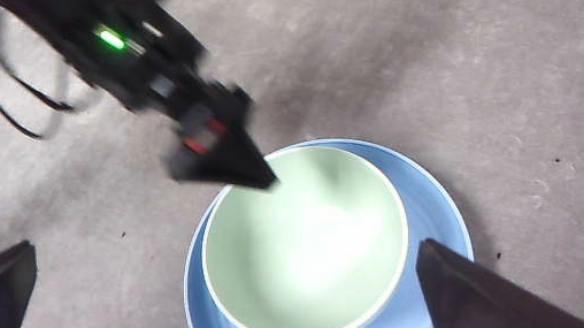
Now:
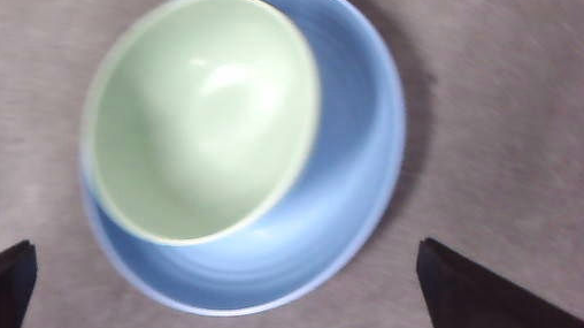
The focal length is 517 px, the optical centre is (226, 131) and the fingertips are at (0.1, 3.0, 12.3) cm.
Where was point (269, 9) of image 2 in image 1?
[371, 167]
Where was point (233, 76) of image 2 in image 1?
[329, 218]
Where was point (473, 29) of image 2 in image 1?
[534, 221]
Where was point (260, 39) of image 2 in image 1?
[362, 192]
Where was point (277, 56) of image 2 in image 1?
[373, 210]
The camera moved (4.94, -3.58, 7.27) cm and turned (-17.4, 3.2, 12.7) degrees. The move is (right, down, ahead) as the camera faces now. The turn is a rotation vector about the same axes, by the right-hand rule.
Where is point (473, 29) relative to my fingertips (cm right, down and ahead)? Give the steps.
In image 1: (534, 221)
Lens distortion: small
Without the rotation = (534, 221) rotated by (17.4, -3.2, -12.7) degrees = (494, -2)
Shift in y = -2 − 29 = -31 px
Pixels from centre = -2 − 131 = -133 px
Depth = (focal length × move down − pixels from centre × move ahead) / shift = (517 × (-3.58) − (-133) × 7.27) / (-31) = (-1850.86 − (-966.91)) / (-31) = -883.95 / (-31) = 28.5 cm
Right of the camera = (x − centre x) × depth / focal length = (473 − 226) × 28.5 / 517 = 13.6 cm
Down from the camera = (y − centre y) × depth / focal length = (29 − 131) × 28.5 / 517 = -5.6 cm
From the fingertips = (right, down, depth) − fingertips = (13.6, -5.6, 28.5) − (0.1, 3.0, 12.3) = (13.5, -8.6, 16.2) cm
Is that point where the fingertips would close? no
